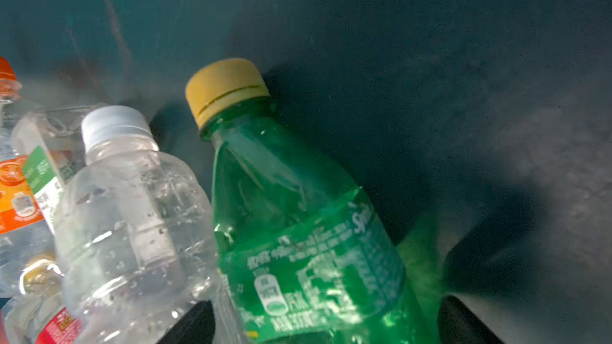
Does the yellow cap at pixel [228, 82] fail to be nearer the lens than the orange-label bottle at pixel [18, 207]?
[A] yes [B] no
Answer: B
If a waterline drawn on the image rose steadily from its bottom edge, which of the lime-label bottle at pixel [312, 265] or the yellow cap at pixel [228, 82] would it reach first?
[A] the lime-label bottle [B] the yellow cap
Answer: A
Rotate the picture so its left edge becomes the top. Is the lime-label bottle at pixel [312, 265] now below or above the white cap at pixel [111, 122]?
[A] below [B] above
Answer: A
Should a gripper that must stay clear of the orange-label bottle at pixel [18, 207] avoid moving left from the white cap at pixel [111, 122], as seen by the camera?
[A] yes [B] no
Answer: A
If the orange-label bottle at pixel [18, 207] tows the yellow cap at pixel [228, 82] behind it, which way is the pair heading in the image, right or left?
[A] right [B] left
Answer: B
